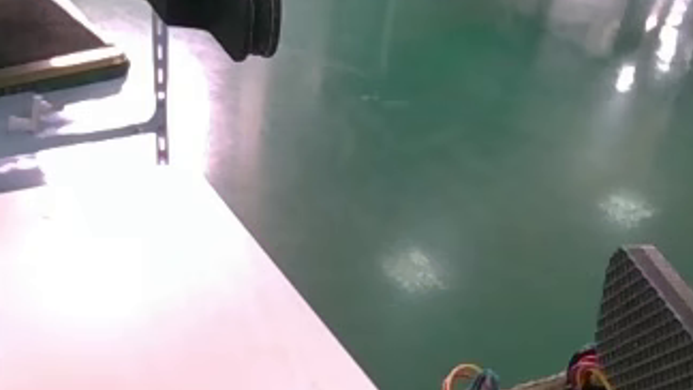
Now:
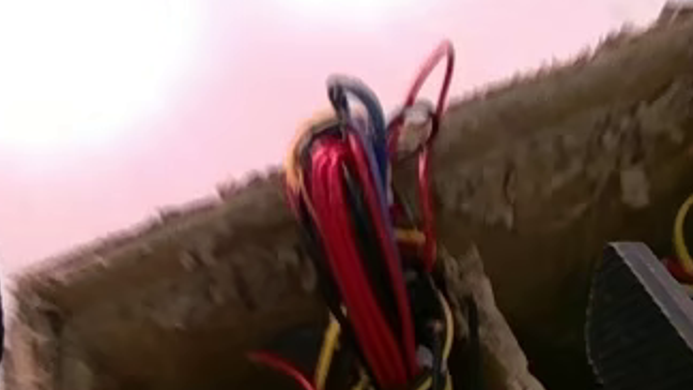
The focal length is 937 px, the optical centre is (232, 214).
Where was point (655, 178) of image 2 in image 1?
out of view
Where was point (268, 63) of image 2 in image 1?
out of view
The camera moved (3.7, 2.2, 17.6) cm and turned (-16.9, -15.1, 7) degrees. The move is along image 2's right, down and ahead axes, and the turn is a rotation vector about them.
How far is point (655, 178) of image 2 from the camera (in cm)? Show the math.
In image 1: out of view, so can't triangulate
Estimated depth ≈ 24.8 cm
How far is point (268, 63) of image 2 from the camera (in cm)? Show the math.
In image 1: out of view, so can't triangulate
Estimated depth ≈ 63.5 cm
